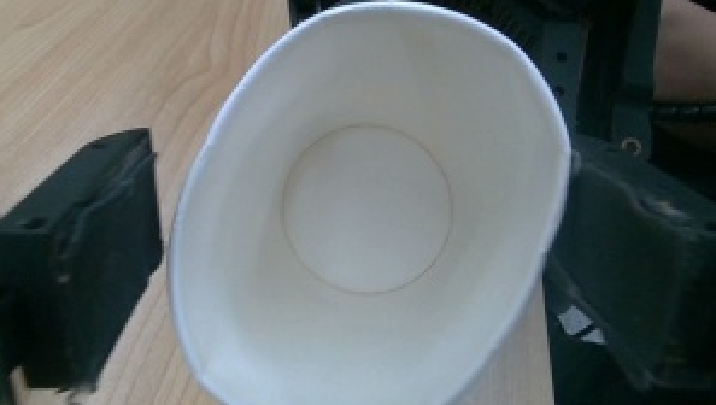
Between point (206,222) and point (162,394), the nearer to the camera turns out to be point (206,222).
Point (546,196) appears at a camera distance of 0.095 meters.
The depth of point (574,213) is 0.095 meters.
The distance from the camera to point (119,278) comes out to 0.085 meters.
